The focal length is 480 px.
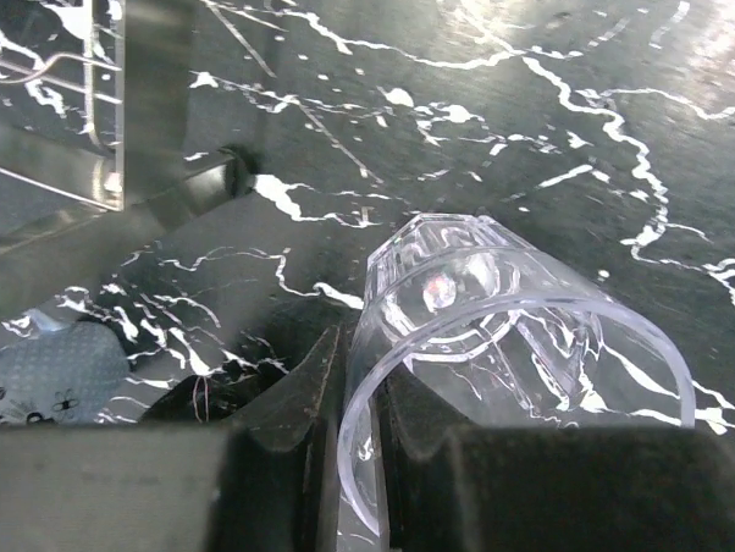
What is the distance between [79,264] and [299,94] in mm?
102

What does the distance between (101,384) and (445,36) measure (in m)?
0.247

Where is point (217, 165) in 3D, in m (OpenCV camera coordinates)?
(-0.060, -0.045, 0.193)

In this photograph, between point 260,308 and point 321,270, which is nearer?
point 321,270

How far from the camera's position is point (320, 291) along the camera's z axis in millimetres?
224

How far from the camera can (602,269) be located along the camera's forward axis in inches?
7.13

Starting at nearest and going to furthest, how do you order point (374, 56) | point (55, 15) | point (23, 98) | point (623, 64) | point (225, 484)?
point (225, 484) < point (623, 64) < point (374, 56) < point (55, 15) < point (23, 98)

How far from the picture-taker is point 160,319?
265 mm

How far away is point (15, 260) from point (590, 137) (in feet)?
0.574

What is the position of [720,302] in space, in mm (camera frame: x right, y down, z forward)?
(129, 10, 173)

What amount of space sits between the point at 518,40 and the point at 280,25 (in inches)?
3.40

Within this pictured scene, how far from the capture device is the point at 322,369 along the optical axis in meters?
0.104

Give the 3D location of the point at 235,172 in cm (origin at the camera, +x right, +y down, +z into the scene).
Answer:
(-5.6, -4.3, 20.2)

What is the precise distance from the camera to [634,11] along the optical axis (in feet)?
0.475

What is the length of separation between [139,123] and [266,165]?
0.076m

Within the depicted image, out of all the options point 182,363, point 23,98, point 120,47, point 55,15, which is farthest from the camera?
point 182,363

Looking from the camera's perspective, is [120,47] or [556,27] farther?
[556,27]

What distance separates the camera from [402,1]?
162 mm

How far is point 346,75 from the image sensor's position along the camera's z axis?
0.586 feet

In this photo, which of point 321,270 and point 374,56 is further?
point 321,270

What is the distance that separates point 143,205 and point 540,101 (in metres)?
0.136

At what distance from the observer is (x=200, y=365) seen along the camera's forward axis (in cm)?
27.2

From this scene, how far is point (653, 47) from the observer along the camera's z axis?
0.483 feet
